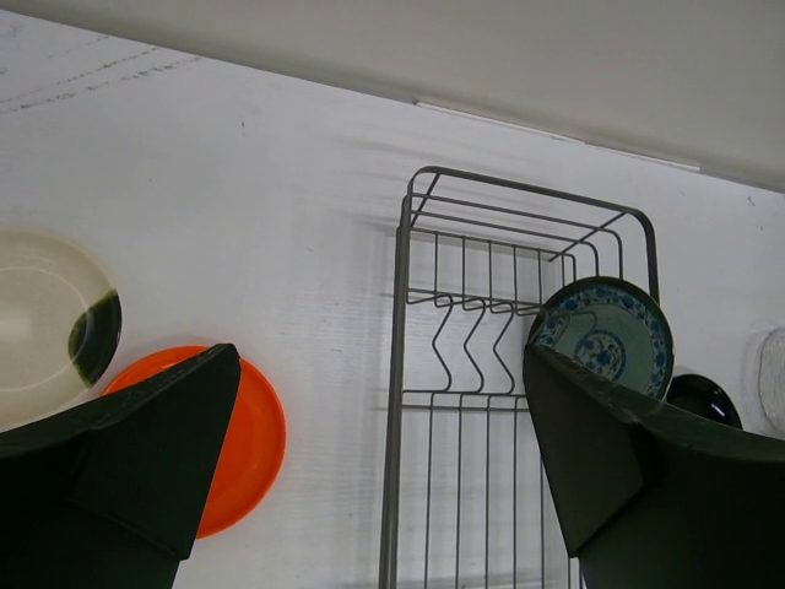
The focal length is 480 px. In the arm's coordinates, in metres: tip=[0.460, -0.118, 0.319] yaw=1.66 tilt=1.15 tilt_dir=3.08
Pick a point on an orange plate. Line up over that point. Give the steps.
Orange plate: pixel (244, 437)
Where the gripper would land: (279, 394)
Offset right in the image ~ -0.026 m
Offset up in the image ~ -0.036 m
Image right, in the arm's axes = (cos(yaw), sin(yaw)) = (cos(1.66), sin(1.66)) = (-0.089, 0.996)
Image up, in the arm's axes = (-sin(yaw), cos(yaw)) = (-0.996, -0.089)
Move = offset right * image right + offset up * image up = -0.026 * (-0.089, 0.996) + (-0.036) * (-0.996, -0.089) = (0.038, -0.023) m
New position = tip + move = (0.460, -0.118) + (0.038, -0.023) = (0.498, -0.141) m
Length of the move = sqrt(0.038**2 + (-0.023)**2) = 0.044 m
Already lined up (within 0.02 m)? 0.044 >= 0.02, so no
